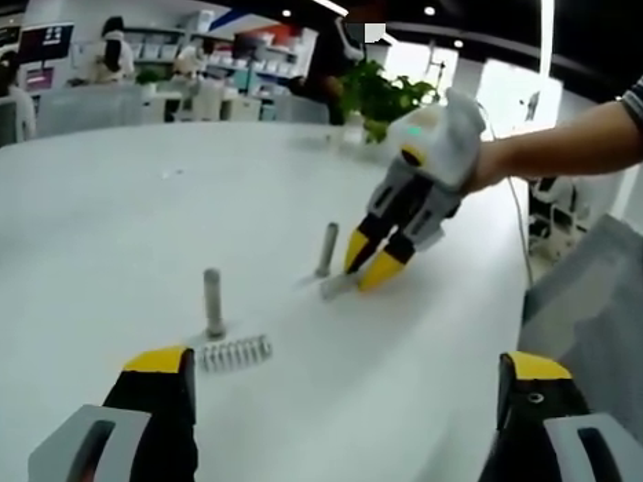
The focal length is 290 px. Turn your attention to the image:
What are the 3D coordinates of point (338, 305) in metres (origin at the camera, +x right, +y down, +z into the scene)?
(0.015, 0.061, 0.272)

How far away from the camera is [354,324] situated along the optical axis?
25.2cm

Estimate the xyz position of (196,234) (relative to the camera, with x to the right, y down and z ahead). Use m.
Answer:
(-0.152, -0.005, 0.332)

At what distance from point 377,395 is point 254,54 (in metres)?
4.10

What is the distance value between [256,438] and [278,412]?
0.082 ft

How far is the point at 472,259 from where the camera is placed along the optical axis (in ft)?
1.32

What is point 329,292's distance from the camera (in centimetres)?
28.7

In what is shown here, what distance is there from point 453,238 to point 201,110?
2674 millimetres

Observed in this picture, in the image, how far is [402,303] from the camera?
288 mm

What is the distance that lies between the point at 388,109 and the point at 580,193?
141.62 inches

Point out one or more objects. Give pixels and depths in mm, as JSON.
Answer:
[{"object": "loose spring", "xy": [236, 353], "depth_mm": 201}]

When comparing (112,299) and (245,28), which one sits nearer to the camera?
(112,299)

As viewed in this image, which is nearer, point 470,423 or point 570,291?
point 470,423

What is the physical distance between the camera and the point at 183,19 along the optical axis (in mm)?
3279

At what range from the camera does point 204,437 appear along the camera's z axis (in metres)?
0.14

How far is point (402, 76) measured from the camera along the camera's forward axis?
806 mm

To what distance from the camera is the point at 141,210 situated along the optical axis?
357 millimetres

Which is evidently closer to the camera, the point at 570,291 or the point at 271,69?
the point at 570,291
